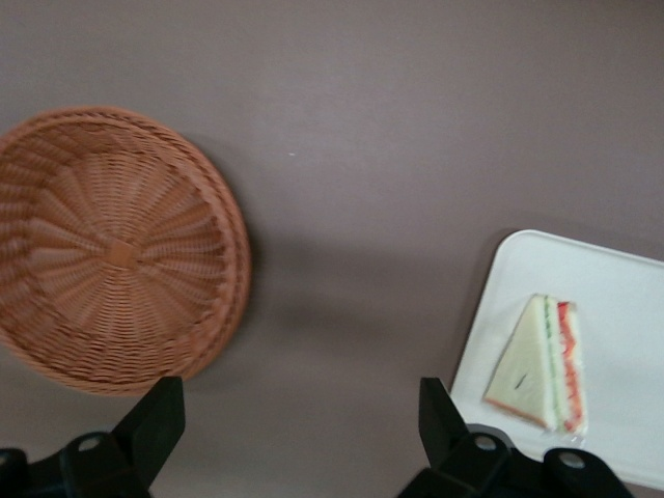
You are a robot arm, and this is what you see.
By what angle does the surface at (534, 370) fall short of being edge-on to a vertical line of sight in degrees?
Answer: 5 deg
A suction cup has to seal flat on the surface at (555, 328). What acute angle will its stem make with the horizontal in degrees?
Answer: 37 deg
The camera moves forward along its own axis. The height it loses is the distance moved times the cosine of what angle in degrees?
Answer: 10 deg
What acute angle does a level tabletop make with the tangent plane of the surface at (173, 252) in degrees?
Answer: 1 deg
